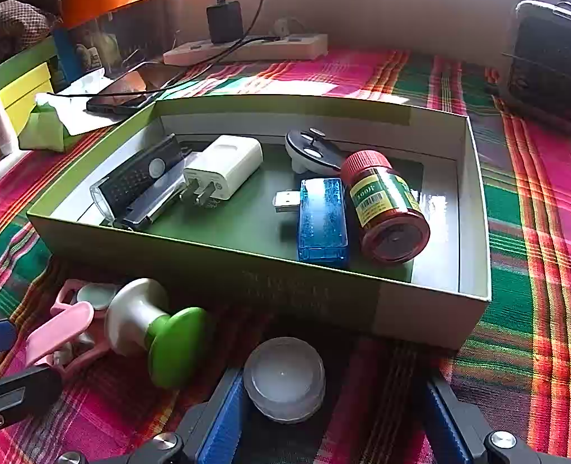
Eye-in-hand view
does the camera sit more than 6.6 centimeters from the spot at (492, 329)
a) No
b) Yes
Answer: b
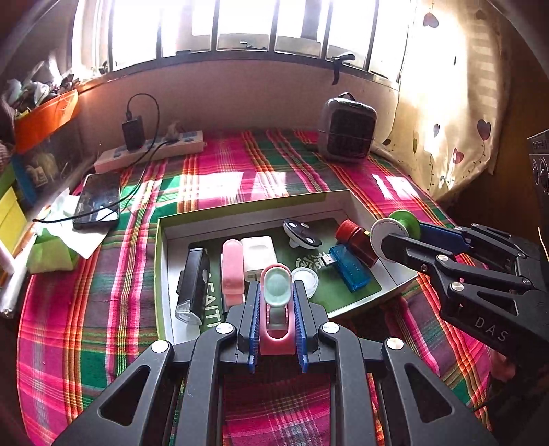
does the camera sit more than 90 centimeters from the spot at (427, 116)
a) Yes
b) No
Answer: b
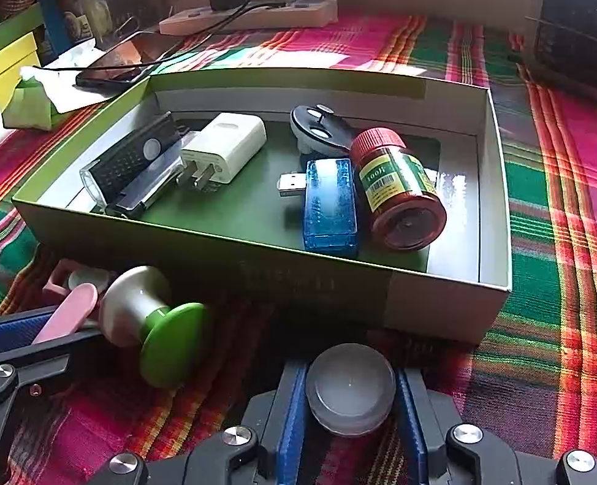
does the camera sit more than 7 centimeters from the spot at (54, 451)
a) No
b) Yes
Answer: b
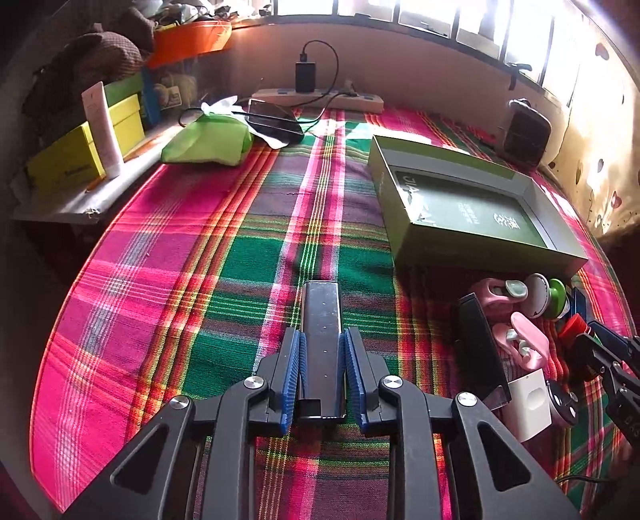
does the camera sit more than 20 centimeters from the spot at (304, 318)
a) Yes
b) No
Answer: b
